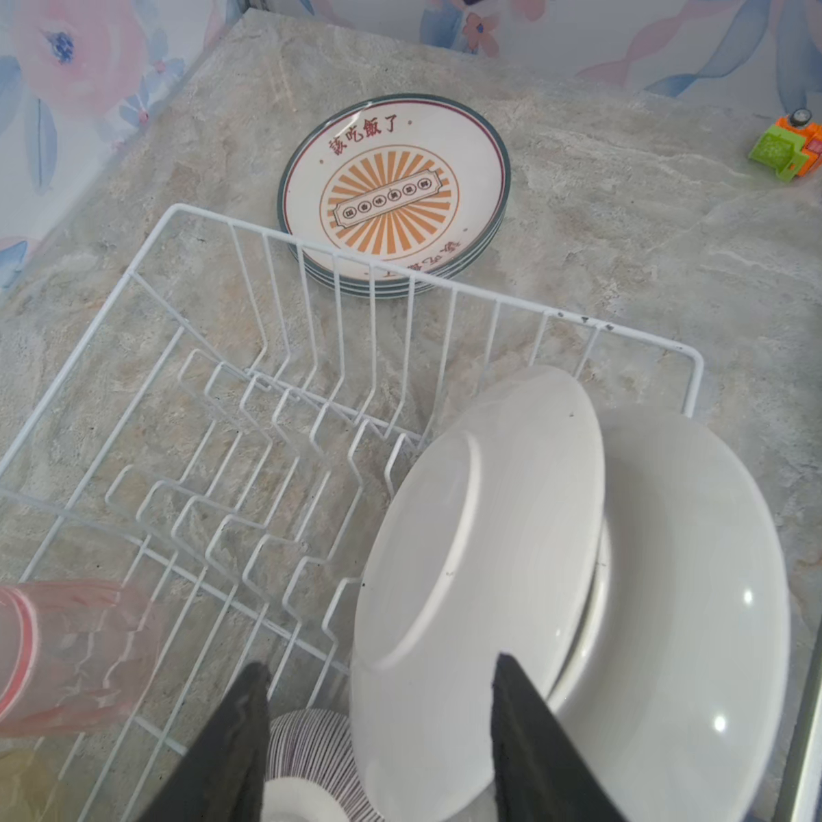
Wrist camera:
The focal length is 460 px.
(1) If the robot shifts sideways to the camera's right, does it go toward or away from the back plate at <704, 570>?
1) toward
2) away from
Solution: 1
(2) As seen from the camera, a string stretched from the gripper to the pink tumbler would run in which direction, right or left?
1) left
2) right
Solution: 1
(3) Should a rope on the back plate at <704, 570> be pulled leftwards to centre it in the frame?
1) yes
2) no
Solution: 1
